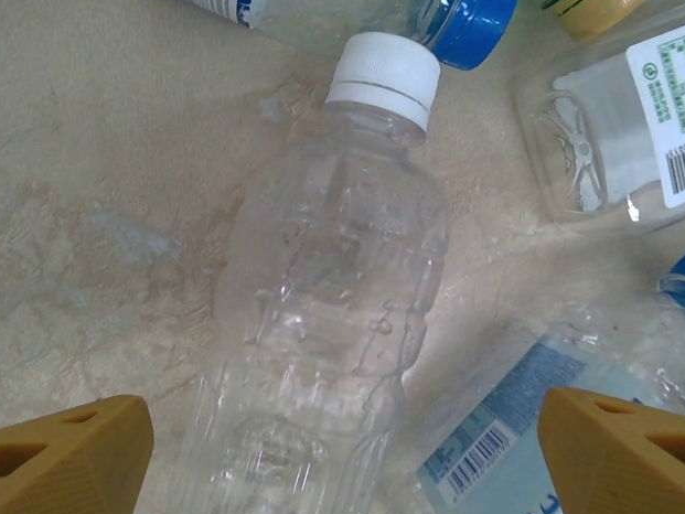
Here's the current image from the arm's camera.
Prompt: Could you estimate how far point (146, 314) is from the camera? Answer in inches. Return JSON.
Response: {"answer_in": 6.1}

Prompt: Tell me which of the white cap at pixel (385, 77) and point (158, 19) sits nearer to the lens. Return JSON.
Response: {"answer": "white cap at pixel (385, 77)"}

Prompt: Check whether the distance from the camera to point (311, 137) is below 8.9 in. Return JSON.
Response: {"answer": true}

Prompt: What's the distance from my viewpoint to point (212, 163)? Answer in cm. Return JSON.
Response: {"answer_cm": 15.3}

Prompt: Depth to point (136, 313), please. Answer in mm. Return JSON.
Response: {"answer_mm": 154}

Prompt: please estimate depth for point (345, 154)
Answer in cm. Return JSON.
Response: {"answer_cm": 11.9}

